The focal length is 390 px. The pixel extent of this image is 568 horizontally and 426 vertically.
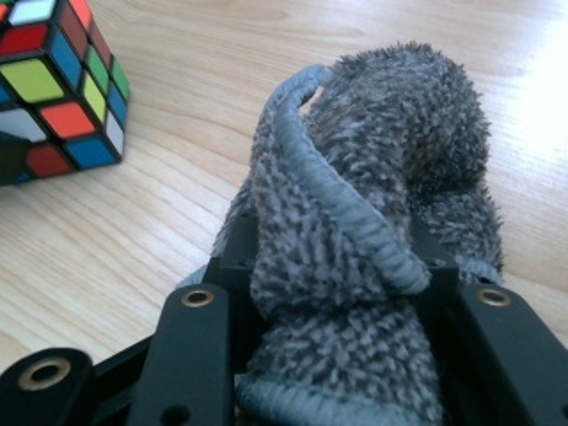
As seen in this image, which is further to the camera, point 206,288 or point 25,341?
point 25,341

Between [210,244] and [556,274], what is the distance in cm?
11.9

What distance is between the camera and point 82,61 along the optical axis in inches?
5.95

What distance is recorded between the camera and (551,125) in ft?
0.532

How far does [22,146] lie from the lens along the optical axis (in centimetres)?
15.1

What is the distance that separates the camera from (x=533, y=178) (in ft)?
0.483

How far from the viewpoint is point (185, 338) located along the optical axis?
61mm

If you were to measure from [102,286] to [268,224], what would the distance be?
91 millimetres

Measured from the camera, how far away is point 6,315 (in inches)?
5.34

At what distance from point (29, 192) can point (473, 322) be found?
17.8cm

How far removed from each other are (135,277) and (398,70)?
0.110 meters

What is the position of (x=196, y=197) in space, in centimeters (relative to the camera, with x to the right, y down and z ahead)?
(-3.6, -0.6, 15.7)

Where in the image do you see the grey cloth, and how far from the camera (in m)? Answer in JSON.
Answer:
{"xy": [377, 196], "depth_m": 0.074}

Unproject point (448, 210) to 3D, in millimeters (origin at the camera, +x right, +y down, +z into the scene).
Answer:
(45, -1, 105)

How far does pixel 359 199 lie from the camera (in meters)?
0.071

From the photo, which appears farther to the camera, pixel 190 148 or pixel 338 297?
pixel 190 148

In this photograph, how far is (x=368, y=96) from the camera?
87 millimetres

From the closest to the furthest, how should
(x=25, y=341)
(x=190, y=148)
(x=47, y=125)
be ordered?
(x=25, y=341) → (x=47, y=125) → (x=190, y=148)
